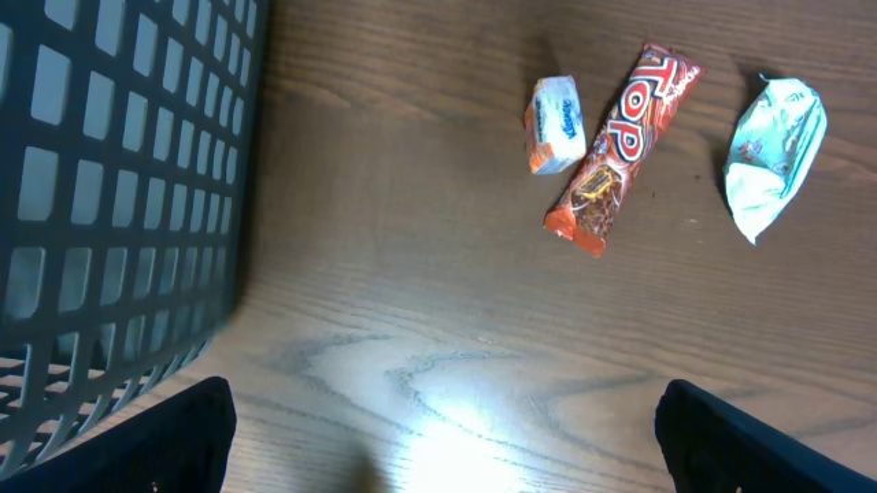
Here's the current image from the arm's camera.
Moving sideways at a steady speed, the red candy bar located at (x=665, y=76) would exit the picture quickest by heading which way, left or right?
right
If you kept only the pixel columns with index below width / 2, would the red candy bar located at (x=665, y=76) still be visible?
no
